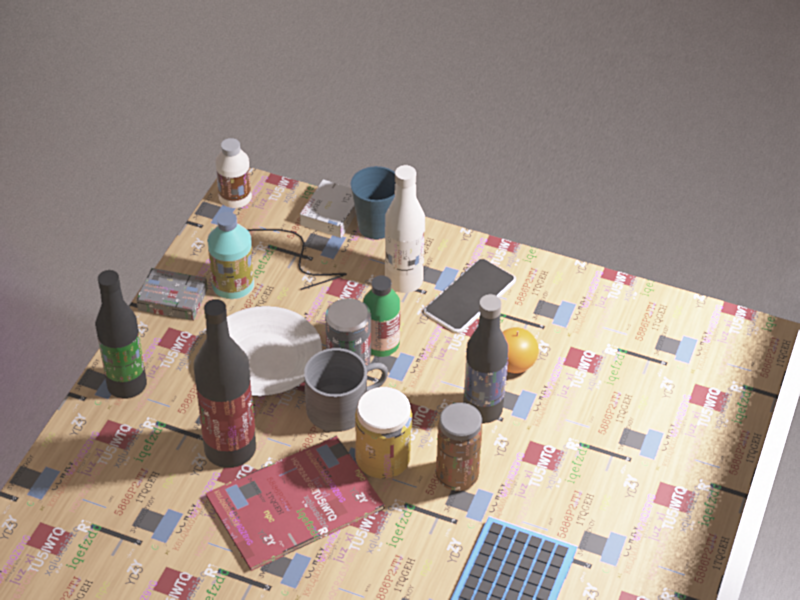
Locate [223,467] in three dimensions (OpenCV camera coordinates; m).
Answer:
(-0.253, 0.240, 2.338)

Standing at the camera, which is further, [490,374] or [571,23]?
[571,23]

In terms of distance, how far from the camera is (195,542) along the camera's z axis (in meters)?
2.252

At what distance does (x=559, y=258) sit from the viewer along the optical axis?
2627 mm

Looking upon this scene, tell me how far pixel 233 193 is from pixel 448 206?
104.7cm

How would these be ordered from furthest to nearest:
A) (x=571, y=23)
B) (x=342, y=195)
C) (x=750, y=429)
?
(x=571, y=23), (x=342, y=195), (x=750, y=429)

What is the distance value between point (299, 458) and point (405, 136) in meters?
1.595

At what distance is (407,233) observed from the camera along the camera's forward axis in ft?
8.120

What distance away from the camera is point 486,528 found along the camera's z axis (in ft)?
7.399

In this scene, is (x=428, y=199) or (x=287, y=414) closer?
(x=287, y=414)

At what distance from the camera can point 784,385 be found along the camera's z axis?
1903 mm

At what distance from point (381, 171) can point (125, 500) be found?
69.0 centimetres

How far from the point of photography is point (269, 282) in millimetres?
2585

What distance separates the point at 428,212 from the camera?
11.927 feet

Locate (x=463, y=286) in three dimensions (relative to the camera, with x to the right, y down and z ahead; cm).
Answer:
(10.0, -2.1, 257.2)

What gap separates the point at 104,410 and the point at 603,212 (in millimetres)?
1563

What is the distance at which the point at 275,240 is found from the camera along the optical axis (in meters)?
2.648

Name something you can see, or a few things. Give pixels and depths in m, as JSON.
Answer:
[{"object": "plate", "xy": [274, 346], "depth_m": 2.489}, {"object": "bottle", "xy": [224, 393], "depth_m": 2.214}]
